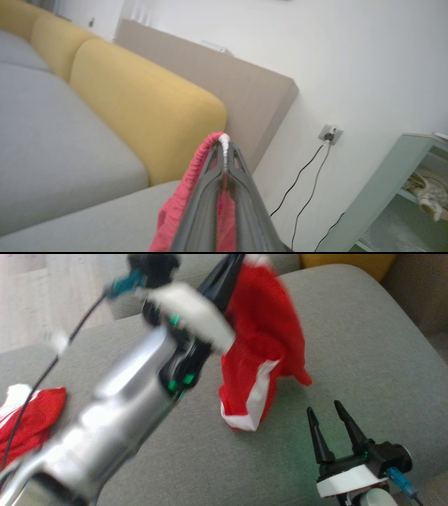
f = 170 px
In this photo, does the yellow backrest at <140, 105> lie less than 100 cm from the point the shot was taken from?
Yes.

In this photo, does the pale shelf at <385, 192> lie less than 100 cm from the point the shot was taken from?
Yes.

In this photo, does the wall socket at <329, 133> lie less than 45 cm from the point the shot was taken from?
No.

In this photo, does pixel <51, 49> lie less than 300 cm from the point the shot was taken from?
Yes.

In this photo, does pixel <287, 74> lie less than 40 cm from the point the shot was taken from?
No.

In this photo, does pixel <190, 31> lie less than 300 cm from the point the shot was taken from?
Yes.

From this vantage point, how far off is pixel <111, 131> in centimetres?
About 75.8 cm.

